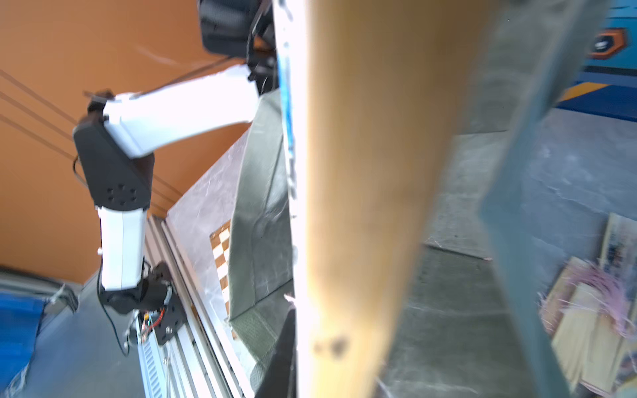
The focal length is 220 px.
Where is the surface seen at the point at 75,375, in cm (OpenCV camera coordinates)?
(-57.6, 40.7, 54.0)

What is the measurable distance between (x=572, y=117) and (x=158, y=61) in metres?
0.914

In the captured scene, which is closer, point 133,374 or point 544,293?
point 544,293

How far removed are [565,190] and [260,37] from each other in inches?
18.86

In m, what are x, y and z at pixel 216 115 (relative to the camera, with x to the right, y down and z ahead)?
(-0.128, -0.100, 0.296)

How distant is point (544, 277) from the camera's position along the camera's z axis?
0.303 metres

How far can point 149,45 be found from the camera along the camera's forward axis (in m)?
0.567

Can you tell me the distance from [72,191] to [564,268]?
1.054 metres

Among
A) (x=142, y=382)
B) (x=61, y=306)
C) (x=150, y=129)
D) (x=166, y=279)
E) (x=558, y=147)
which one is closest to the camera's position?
(x=150, y=129)

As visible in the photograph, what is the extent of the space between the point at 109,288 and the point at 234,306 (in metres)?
0.369

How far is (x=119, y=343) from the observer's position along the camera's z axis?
1.745 feet

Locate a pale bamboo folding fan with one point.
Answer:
(362,172)

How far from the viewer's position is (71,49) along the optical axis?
1.630 ft

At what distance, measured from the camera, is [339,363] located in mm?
66

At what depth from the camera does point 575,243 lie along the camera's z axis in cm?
30.8

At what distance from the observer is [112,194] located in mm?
298

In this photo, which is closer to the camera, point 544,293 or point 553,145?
point 544,293

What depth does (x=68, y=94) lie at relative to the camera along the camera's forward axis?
0.525 metres
